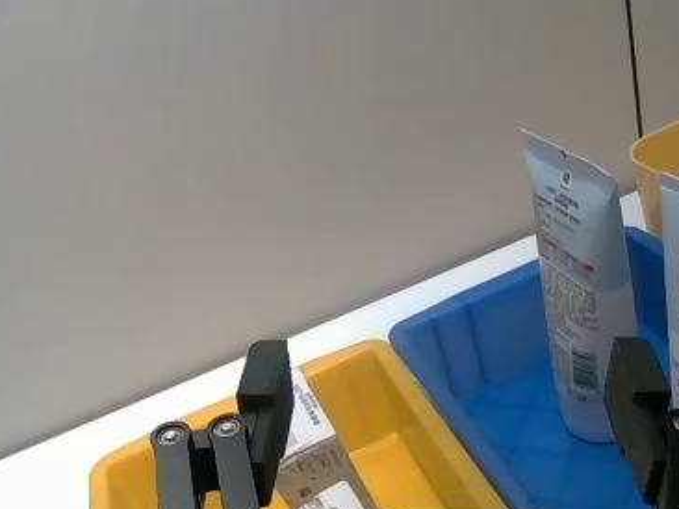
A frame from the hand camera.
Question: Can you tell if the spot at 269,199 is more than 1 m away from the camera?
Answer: no

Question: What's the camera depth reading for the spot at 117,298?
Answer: approx. 0.500 m

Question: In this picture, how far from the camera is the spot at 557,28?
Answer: approx. 0.528 m

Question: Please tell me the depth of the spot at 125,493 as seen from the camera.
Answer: approx. 0.431 m

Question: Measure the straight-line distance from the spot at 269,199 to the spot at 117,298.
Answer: approx. 0.119 m

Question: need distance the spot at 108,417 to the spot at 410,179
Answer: approx. 0.284 m

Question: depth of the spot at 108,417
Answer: approx. 0.555 m

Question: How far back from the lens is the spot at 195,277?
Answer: approx. 0.514 m

